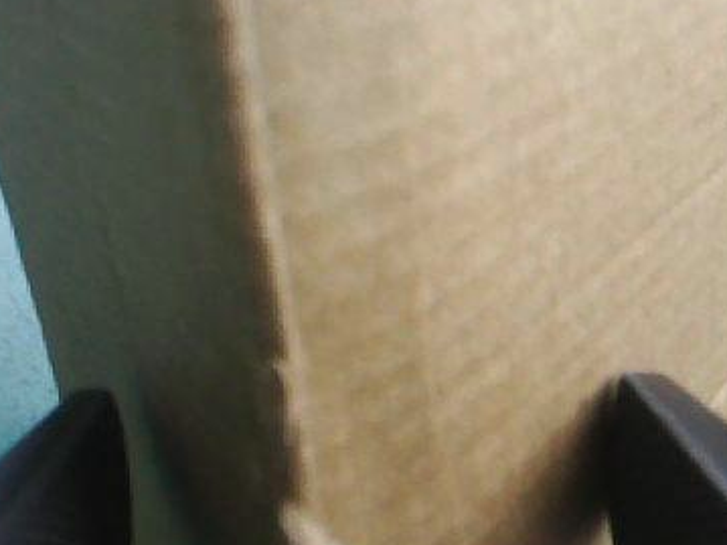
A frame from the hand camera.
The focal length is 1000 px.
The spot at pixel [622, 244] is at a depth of 11.8 centimetres.
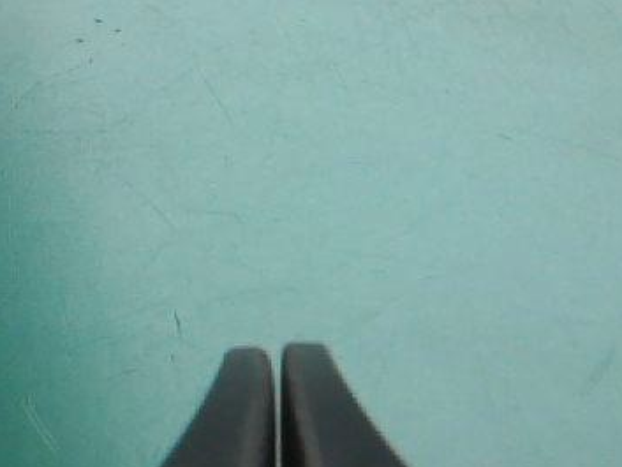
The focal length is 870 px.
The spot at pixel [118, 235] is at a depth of 32.3 centimetres.
